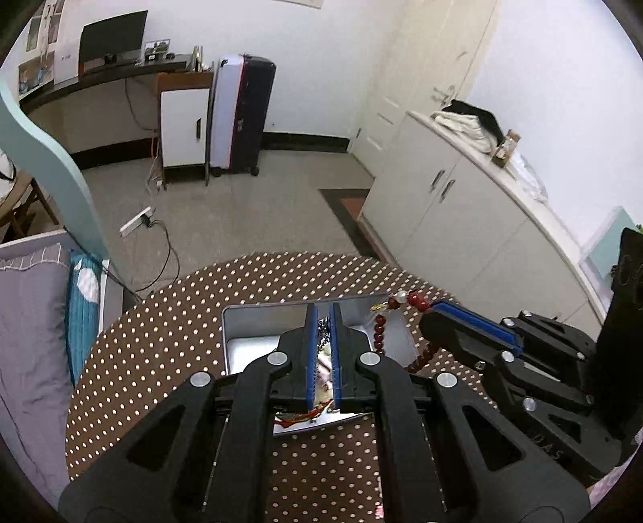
Q: Depth of the metal tin at (257, 322) from the viewer?
A) 18.5 cm B) 9.0 cm
A: A)
Q: What is the depth value of point (254, 151)?
A) 17.3 cm B) 72.5 cm C) 35.4 cm D) 148.5 cm
A: D)
Q: Check whether point (228, 211) lies at a greater depth than point (339, 431).
A) No B) Yes
A: B)
Q: What is the distance between the metal tin at (257, 322) and point (358, 437), measured point to point?
A) 1.4 cm B) 6.4 cm C) 13.7 cm D) 3.0 cm
A: C)
Q: Would point (372, 400) be farther from the viewpoint than point (480, 248)?
A) Yes B) No
A: B)
Q: From the camera's point of view, is point (481, 88) more than 200 cm away?
A) No B) Yes
A: A)
Q: Tell me how far into the scene point (358, 437) sits, measured from the camera.
A) 55.3 cm B) 17.4 cm C) 31.0 cm D) 98.6 cm
A: B)
Q: Please determine how far apart point (339, 431) and point (254, 151) are.
A) 159.5 cm B) 681.8 cm C) 258.9 cm D) 420.1 cm
A: A)
